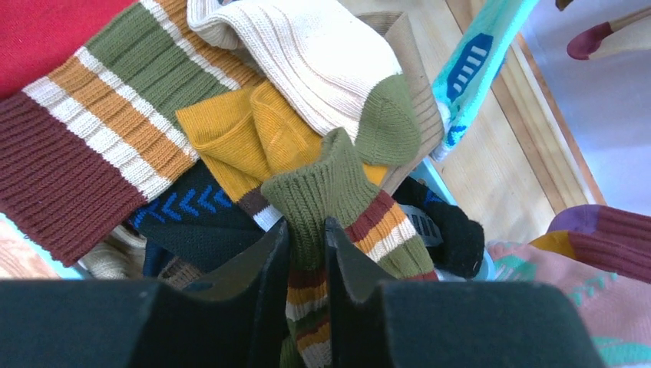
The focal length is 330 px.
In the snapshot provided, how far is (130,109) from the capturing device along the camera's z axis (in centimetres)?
15.2

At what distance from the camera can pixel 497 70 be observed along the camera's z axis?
19.5 centimetres

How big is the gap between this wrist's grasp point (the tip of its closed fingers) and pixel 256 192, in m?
0.031

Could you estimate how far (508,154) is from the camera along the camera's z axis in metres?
0.437

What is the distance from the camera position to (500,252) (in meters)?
0.279

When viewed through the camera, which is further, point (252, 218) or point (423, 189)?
point (423, 189)

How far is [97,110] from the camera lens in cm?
14.7

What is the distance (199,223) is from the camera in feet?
0.509

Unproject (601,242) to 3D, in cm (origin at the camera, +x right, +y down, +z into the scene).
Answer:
(24.1, 5.2, 28.2)

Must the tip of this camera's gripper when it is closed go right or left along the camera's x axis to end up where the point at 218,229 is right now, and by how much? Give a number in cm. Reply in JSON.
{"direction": "left", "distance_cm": 4.1}

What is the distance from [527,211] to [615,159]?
219mm

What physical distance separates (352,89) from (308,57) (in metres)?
0.029

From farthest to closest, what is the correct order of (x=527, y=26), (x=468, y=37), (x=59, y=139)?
(x=527, y=26) > (x=468, y=37) > (x=59, y=139)

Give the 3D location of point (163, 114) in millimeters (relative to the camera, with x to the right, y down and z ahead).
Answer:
(-75, -32, 155)

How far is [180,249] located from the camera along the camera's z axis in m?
0.143

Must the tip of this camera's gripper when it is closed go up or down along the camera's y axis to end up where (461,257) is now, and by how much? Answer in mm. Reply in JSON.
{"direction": "down", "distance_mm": 34}

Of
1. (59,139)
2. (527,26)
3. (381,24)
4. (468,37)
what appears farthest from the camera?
(527,26)

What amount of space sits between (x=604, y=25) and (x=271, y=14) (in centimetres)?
46.1

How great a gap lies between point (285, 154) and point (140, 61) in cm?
8.2

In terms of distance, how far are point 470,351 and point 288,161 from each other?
0.128 meters

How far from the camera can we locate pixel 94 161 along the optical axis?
14.2cm

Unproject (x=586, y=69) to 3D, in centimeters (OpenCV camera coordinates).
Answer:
(38.6, -16.5, 47.7)

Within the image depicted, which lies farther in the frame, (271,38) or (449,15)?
(449,15)

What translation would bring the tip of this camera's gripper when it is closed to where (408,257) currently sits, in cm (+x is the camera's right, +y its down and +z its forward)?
(4.8, 1.8, 1.3)

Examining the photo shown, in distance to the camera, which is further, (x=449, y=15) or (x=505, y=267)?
(x=449, y=15)

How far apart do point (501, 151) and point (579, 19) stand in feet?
0.713

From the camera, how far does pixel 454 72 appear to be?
246 millimetres
